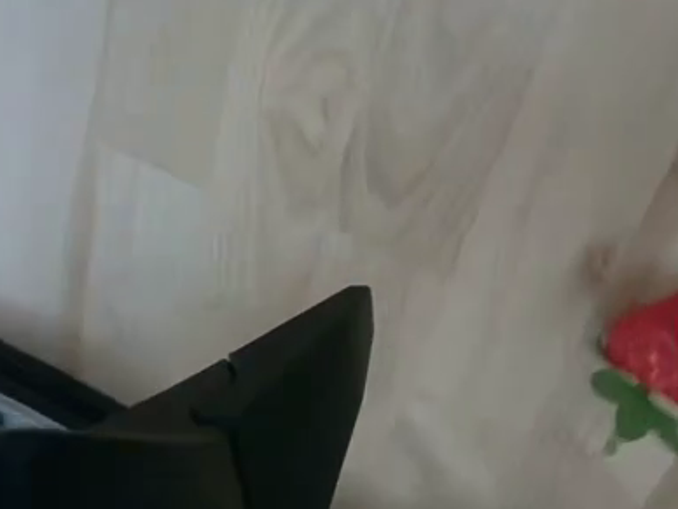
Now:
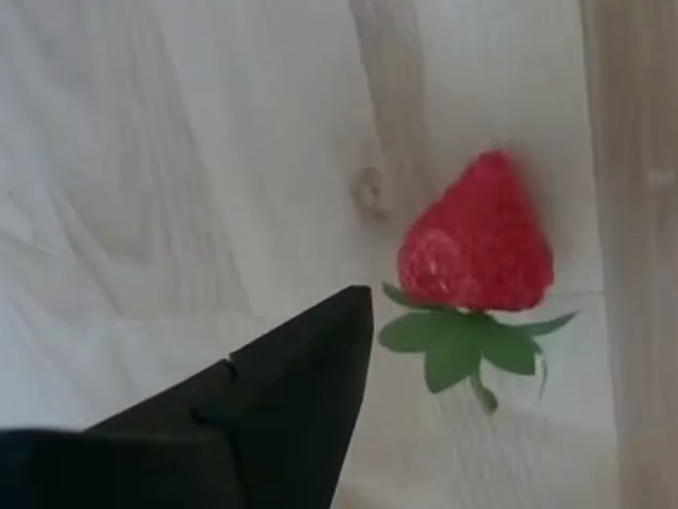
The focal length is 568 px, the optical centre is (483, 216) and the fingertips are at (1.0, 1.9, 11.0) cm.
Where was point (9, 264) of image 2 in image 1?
[279, 145]
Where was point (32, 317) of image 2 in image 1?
[267, 189]
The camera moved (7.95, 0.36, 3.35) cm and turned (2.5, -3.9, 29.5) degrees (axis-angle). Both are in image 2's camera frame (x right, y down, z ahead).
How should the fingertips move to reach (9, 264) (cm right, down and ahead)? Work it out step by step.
Match in image 1: (279, 145)
Lens distortion: small
Without the rotation = (279, 145) rotated by (-2.5, 3.9, -29.5) degrees = (318, 268)
Disparity in x = 318 - 9 = 309 px
Pixels from centre = 318 - 483 = -165 px
Depth = (focal length * move right - pixels from centre * move ahead) / disparity = (568 * 7.95 - (-165) * 3.35) / 309 = (4515.6 - (-552.75)) / 309 = 5068.35 / 309 = 16.4 cm
Right of the camera ≈ -13.9 cm
Down from the camera ≈ 1.4 cm
Offset = (right, down, depth) - fingertips = (-13.9, 1.4, 16.4) - (1.0, 1.9, 11.0) = (-14.9, -0.5, 5.4) cm
Is that point where the fingertips would close? no
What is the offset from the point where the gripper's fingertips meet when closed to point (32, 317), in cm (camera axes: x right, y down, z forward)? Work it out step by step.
Match in image 1: (267, 189)
Lens distortion: small
Without the rotation = (267, 189) rotated by (-2.5, 3.9, -29.5) degrees = (329, 311)
Disparity in x = 329 - 32 = 297 px
Pixels from centre = 329 - 483 = -154 px
Depth = (focal length * move right - pixels from centre * move ahead) / disparity = (568 * 7.95 - (-154) * 3.35) / 297 = (4515.6 - (-515.9)) / 297 = 5031.5 / 297 = 16.9 cm
Right of the camera ≈ -13.6 cm
Down from the camera ≈ 3.1 cm
Offset = (right, down, depth) - fingertips = (-13.6, 3.1, 16.9) - (1.0, 1.9, 11.0) = (-14.6, 1.2, 5.9) cm
Is that point where the fingertips would close? no
